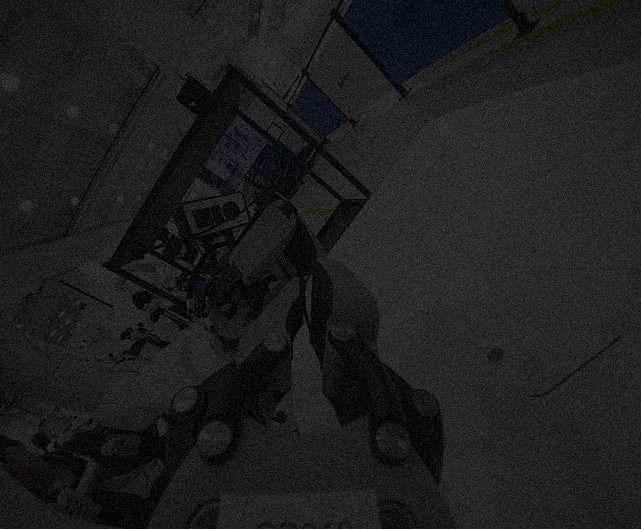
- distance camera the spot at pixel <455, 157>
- 38.4 cm
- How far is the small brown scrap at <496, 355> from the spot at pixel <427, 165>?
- 35.4 cm
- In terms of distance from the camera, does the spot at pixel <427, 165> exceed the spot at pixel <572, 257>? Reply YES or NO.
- YES
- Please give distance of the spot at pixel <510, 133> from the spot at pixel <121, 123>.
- 509.6 cm
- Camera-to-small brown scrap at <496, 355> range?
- 19.4 cm
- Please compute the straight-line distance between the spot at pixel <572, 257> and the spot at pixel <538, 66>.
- 183.6 cm
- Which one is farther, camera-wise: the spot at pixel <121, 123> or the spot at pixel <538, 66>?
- The spot at pixel <121, 123>
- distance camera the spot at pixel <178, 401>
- 6.6 cm
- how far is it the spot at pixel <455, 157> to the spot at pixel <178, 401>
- 46.2 cm
